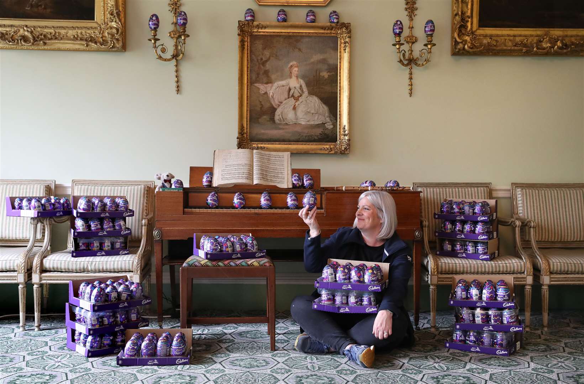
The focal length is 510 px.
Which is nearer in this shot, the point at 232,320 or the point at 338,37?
the point at 232,320

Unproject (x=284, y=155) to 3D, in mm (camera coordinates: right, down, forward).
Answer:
(-54, -274, 3828)

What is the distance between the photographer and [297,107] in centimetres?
428

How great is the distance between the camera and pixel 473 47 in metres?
4.25

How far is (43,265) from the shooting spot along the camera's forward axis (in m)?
3.51

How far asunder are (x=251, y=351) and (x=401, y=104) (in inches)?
96.2

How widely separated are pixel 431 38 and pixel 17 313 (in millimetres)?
4016

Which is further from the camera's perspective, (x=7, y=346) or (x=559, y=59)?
(x=559, y=59)

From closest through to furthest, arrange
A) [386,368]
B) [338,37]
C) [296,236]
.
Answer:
[386,368] < [296,236] < [338,37]

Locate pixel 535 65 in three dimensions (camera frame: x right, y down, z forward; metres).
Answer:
(2.10, -1.10, 4.36)

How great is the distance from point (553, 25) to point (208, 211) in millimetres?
3296

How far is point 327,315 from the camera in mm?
3064

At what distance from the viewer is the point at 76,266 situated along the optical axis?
11.5ft

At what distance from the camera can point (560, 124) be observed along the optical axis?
4.39 metres

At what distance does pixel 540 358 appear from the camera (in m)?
3.00

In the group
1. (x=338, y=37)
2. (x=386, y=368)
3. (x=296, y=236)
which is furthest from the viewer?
(x=338, y=37)

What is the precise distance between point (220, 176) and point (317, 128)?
3.48 ft

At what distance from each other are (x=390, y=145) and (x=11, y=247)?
320cm

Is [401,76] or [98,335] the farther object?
[401,76]

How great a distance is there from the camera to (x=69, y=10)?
415cm

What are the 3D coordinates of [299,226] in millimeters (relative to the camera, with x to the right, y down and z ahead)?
(51, 246, 3588)

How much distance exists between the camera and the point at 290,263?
4383 mm

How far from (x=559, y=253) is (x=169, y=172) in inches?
125
